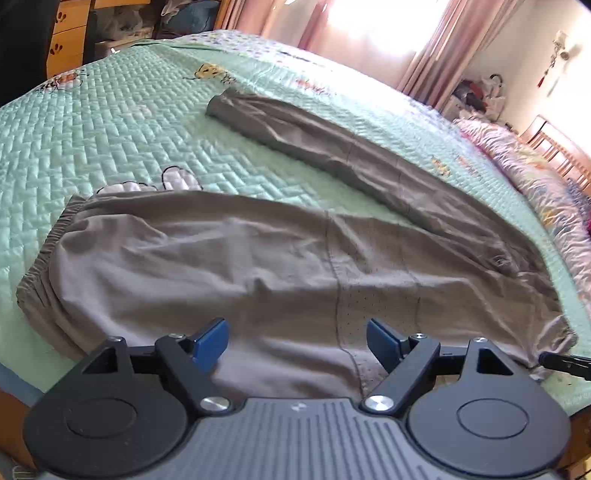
which farther the spot at pixel column 85, row 246 vs the spot at pixel column 241, row 114 = spot at pixel column 241, row 114
distance from camera to the spot at pixel column 370, row 369 (centimetres) = 18.2
greater camera distance (the spot at pixel column 381, row 273, the spot at pixel column 148, row 308) = spot at pixel column 381, row 273
straight-line distance the spot at pixel column 387, row 342 to the spot at pixel column 85, row 246 (centimetres) = 20.1
depth at the spot at pixel column 387, row 342 (centimetres) = 11.7
